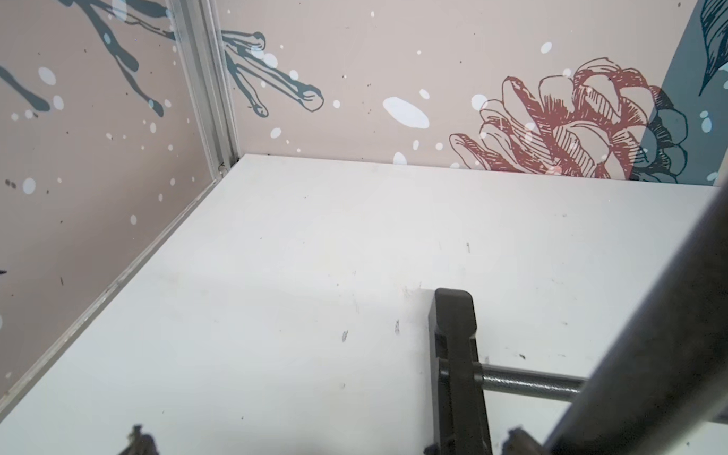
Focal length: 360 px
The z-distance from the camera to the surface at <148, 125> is 40.0 cm.
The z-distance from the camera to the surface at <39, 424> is 20.0 cm.
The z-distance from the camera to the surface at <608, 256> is 34.0 cm.
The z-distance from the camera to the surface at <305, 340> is 25.7 cm.
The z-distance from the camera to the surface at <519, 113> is 47.5 cm.
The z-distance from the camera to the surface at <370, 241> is 35.1 cm.
